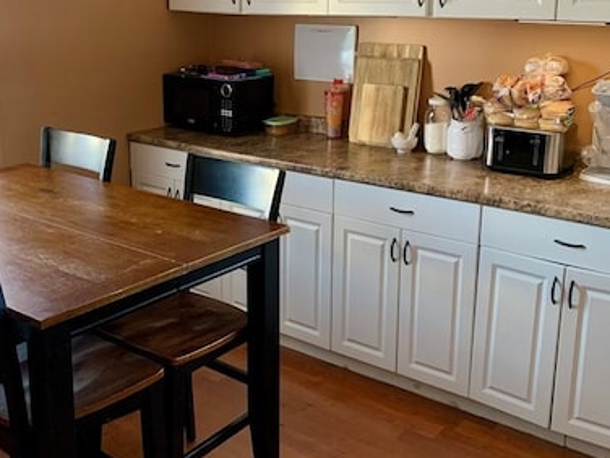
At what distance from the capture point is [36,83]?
3.14m

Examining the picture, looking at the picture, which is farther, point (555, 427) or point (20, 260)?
point (555, 427)

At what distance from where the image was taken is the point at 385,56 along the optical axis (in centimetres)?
336

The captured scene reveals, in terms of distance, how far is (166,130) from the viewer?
12.0 ft

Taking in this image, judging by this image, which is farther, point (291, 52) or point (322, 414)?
point (291, 52)

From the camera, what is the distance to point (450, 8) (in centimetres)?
288

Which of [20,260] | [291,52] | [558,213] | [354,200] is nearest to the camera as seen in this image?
[20,260]

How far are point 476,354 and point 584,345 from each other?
39 centimetres

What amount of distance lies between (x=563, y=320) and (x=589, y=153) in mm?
677

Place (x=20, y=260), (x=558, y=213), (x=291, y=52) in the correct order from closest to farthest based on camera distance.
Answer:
(x=20, y=260) < (x=558, y=213) < (x=291, y=52)

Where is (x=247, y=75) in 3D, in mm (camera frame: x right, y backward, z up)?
(-273, -3557, 728)

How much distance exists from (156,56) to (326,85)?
860 mm

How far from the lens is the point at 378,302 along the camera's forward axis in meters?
2.99

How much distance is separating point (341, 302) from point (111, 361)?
4.18ft

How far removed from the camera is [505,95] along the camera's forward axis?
2978mm

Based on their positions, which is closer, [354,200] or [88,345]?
[88,345]

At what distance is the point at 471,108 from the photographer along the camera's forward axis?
10.0 feet

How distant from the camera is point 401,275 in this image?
2.90m

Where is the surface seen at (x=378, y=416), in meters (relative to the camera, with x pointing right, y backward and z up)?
(0.27, -2.91, -0.69)

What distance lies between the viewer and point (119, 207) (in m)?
2.40

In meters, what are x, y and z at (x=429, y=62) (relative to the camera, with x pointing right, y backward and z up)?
(0.53, -3.27, 0.71)

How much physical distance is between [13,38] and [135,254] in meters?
1.53

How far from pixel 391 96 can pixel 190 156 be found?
3.64 feet
